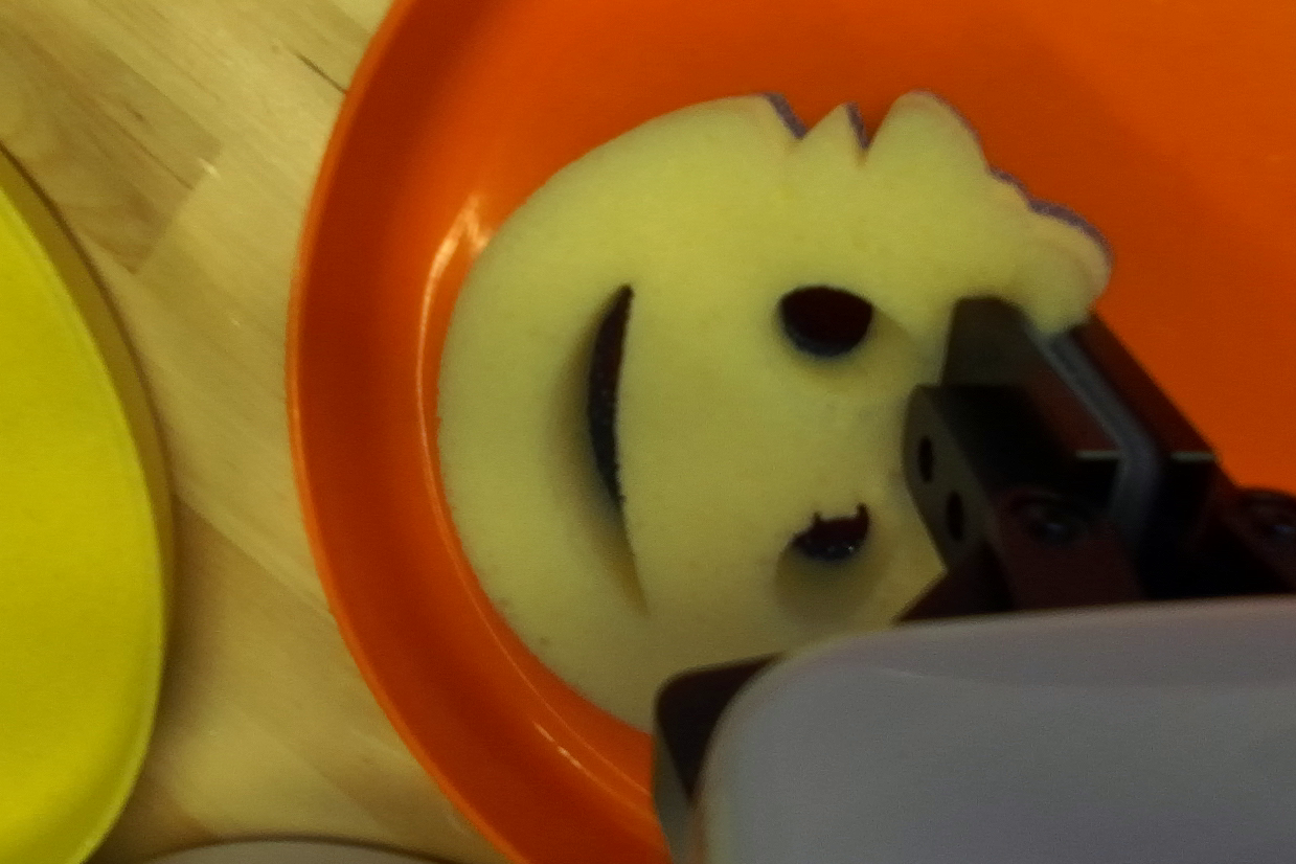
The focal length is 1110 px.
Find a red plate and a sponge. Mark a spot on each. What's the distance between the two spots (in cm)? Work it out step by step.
Red plate: pixel (1244, 154), depth ≈ 17.7 cm
Sponge: pixel (710, 342), depth ≈ 16.3 cm
Gap across the image ≈ 9.2 cm
Depth gap = 17.7 - 16.3 = 1.4 cm
Total distance = sqrt(gap across the image^2 + depth gap^2) = sqrt(9.2^2 + 1.4^2) = 9.3 cm
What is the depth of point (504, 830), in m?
0.221
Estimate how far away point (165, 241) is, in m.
0.223
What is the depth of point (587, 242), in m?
0.165
